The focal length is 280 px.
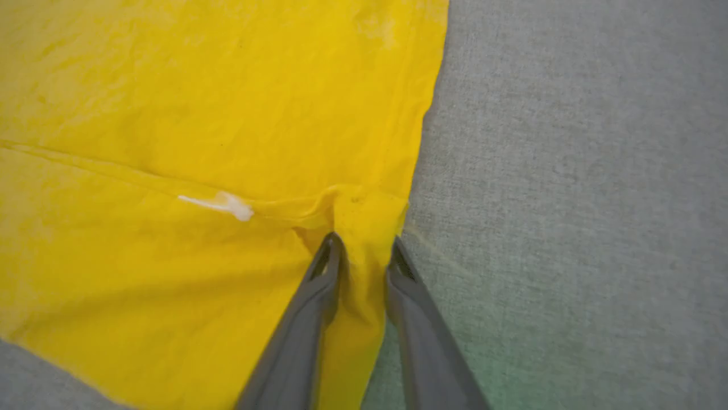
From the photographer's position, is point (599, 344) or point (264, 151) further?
point (264, 151)

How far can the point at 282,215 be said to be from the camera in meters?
0.106

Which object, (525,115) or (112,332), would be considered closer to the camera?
(112,332)

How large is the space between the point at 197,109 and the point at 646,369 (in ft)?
0.661

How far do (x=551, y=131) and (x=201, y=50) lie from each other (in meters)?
0.169

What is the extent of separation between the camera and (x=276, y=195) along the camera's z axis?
111 millimetres

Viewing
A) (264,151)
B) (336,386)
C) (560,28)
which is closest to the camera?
(336,386)

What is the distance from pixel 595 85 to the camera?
0.126 meters

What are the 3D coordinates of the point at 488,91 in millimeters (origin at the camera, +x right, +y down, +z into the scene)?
(56, -61, 127)

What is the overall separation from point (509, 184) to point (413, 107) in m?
0.051

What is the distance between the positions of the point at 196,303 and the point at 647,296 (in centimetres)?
16.1

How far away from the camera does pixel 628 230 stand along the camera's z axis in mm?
103

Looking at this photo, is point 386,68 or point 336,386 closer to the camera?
point 336,386

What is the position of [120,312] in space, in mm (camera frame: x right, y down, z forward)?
(-89, 31, 99)

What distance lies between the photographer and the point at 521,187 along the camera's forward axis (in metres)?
0.111

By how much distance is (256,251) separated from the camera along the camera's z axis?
0.341ft

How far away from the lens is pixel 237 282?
0.101 meters

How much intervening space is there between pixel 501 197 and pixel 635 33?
12.9 cm

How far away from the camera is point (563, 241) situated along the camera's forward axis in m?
0.103

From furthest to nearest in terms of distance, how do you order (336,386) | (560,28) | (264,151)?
1. (560,28)
2. (264,151)
3. (336,386)

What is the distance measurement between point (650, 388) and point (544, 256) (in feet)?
0.174

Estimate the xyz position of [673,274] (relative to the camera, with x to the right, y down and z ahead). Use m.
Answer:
(0.113, 0.018, 0.097)

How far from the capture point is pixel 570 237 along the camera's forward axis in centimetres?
10.3
